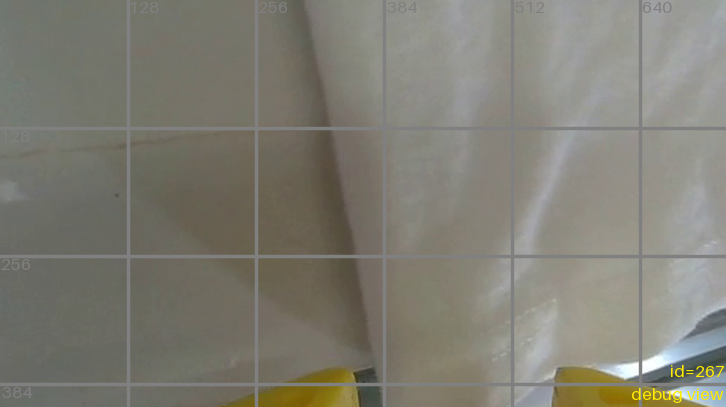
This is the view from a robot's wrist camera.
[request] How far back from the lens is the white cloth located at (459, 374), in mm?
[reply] Roughly 120 mm
